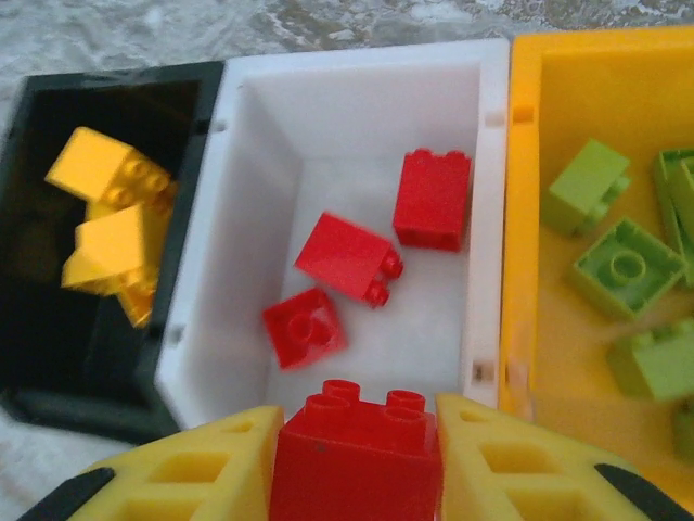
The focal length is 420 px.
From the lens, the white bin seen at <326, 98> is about 187 mm away.
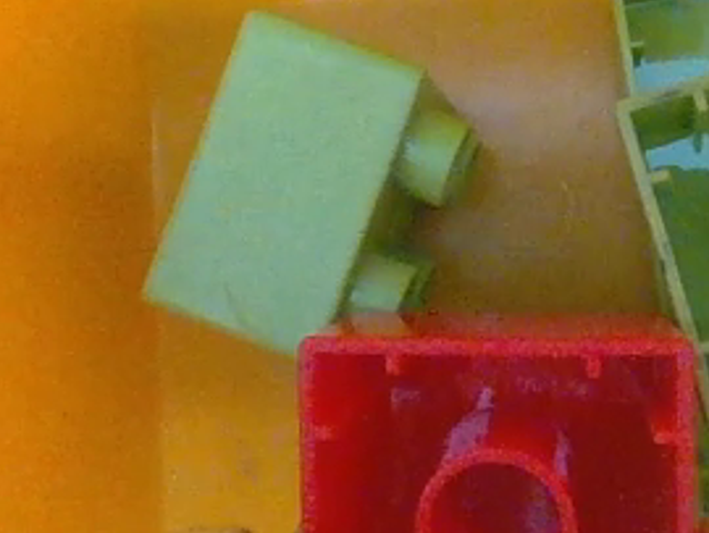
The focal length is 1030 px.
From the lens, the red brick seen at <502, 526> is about 94 mm away.
